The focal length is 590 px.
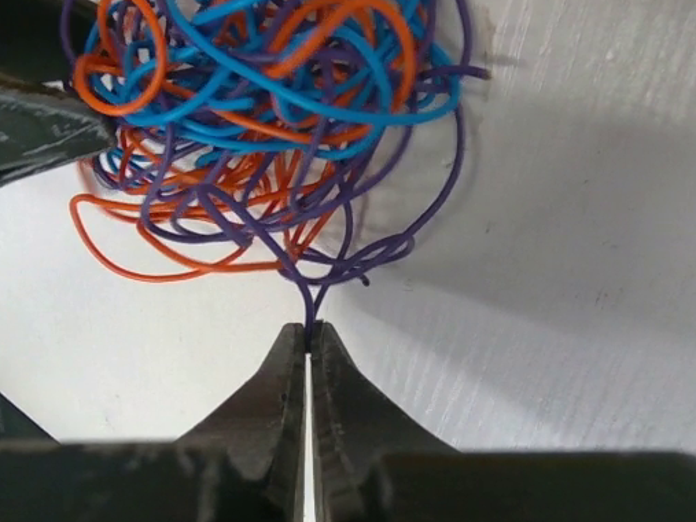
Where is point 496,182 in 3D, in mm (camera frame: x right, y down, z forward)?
(32, -18, 134)

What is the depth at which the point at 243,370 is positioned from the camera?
20.3cm

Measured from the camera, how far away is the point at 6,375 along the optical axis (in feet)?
1.051

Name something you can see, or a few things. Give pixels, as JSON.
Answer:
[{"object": "single purple strand", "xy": [306, 287]}]

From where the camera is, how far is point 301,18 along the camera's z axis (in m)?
0.111

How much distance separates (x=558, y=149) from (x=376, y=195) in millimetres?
46

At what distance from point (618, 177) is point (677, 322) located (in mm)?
32

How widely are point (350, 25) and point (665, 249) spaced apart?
7.6 cm

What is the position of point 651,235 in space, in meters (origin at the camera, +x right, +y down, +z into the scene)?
(0.059, -0.005, 0.120)

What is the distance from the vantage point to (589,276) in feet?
0.424

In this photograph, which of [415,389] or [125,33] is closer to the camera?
[125,33]

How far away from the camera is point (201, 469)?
0.031 m

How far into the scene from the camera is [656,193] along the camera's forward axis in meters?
0.117

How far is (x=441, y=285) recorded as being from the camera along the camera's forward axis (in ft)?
0.491

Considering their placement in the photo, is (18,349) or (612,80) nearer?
(612,80)

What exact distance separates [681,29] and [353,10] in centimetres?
5.8

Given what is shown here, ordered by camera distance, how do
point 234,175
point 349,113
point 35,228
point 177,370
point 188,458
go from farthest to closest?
1. point 35,228
2. point 177,370
3. point 234,175
4. point 349,113
5. point 188,458

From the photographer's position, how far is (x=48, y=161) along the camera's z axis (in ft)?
0.438
